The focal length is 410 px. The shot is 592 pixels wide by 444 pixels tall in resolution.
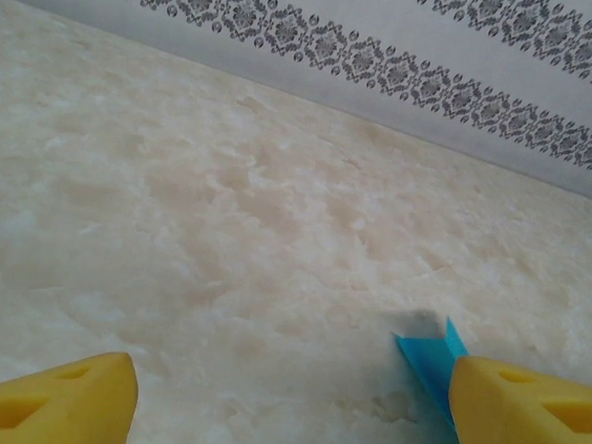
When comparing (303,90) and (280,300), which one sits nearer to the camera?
(280,300)

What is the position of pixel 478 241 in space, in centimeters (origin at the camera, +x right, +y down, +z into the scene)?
(24.7, 2.7, 56.1)

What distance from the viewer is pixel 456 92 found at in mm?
646

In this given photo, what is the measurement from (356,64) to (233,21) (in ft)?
0.603

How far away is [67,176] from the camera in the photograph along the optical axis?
0.374 metres

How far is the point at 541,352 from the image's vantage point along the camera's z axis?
1.567 ft

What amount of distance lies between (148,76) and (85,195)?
208 millimetres

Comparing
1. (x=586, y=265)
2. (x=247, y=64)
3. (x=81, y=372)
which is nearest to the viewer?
(x=81, y=372)

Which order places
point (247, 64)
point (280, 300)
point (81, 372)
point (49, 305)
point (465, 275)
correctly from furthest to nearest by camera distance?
point (247, 64), point (465, 275), point (280, 300), point (49, 305), point (81, 372)

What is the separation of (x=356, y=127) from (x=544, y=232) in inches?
13.31

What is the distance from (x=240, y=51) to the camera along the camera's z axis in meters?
0.579

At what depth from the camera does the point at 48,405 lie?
6.8 cm

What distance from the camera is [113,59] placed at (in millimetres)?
501

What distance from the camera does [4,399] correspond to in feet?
0.232

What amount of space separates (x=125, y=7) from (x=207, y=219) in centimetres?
32.6

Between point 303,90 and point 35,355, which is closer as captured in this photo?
point 35,355

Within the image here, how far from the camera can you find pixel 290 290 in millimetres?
394

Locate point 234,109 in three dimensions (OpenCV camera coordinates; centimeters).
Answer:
(-7.9, -14.4, 53.2)

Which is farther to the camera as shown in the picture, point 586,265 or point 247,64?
point 586,265

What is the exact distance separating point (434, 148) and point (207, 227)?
42.8cm

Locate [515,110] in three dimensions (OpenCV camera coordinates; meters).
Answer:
(0.359, -0.182, 0.675)

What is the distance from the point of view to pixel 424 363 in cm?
38.9

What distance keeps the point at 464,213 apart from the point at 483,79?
21.5 cm
